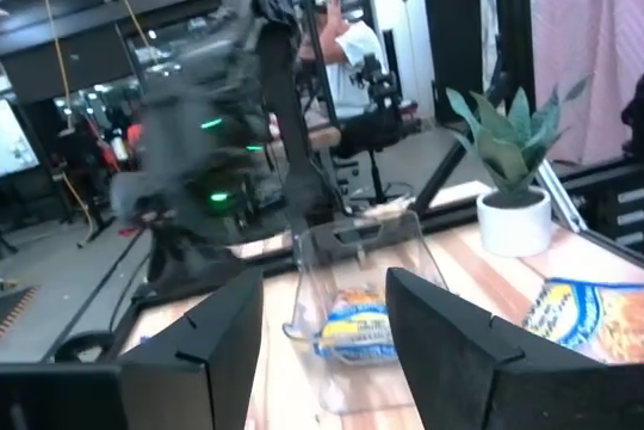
For alignment with the blue-yellow soy sauce packet near (598,317), how should the TCP move across and up or down in its own frame? Right: 25.4 centimetres / down: 13.5 centimetres.
How far must the end effector move forward until its tips are level with the blue-yellow soy sauce packet near (598,317)? 18.1 centimetres.
